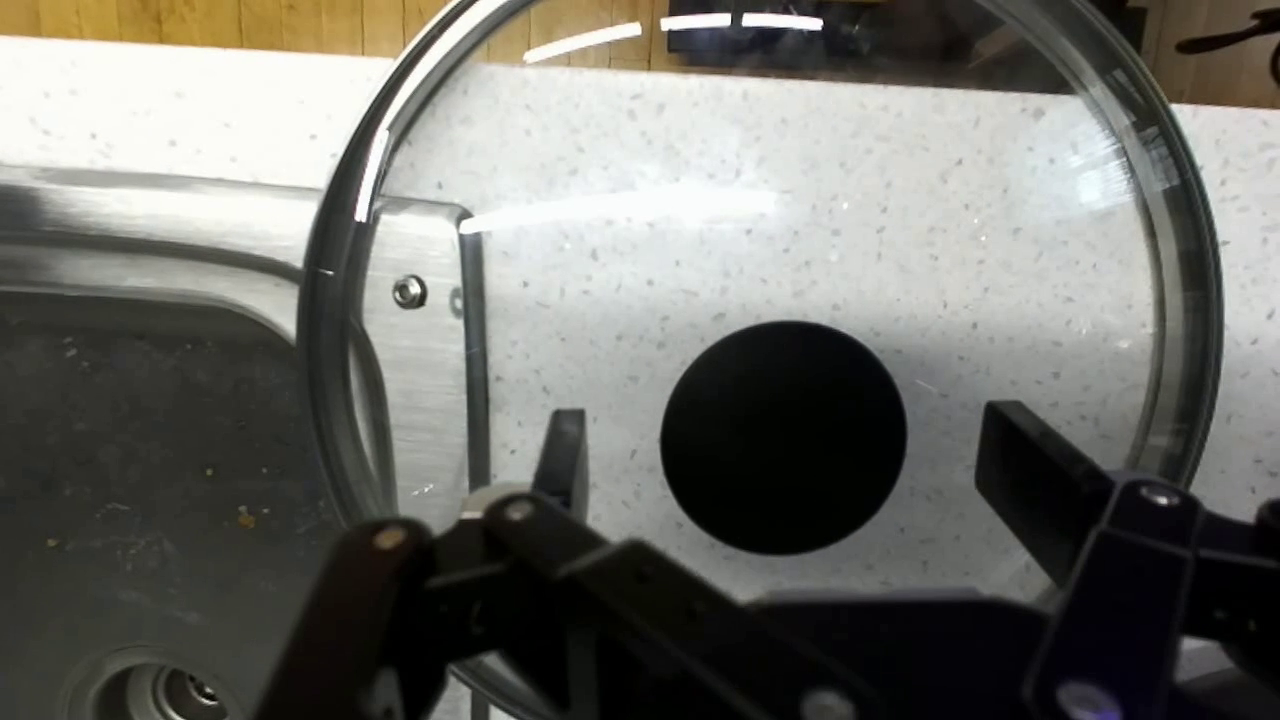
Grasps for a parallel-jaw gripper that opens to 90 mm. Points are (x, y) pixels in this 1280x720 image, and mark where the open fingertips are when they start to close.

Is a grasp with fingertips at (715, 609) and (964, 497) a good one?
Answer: No

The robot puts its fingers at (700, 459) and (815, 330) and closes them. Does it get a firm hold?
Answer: No

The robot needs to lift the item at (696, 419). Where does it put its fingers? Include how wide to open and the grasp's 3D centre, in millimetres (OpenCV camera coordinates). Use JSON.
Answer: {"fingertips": [[633, 463], [908, 348]], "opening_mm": 80, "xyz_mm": [33, 15, 198]}

